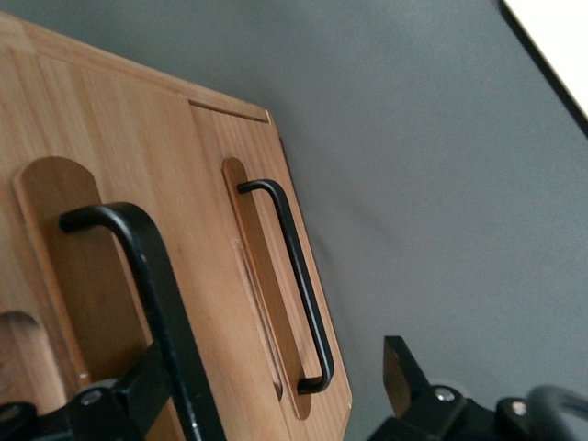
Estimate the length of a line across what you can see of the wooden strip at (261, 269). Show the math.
True size ≈ 19.9 cm
Endpoints: (229, 158), (305, 417)
Apparent size = √((305 − 229)² + (417 − 158)²) = 270 px
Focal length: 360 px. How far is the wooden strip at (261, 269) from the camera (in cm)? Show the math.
Distance = focal length × true size / apparent size = 360 × 19.9 / 270 = 26.5 cm
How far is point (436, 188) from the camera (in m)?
0.342
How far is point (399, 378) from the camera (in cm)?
11.4
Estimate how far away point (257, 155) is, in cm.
31.3
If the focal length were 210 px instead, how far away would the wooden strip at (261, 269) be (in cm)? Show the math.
Distance = focal length × true size / apparent size = 210 × 19.9 / 270 = 15.5 cm
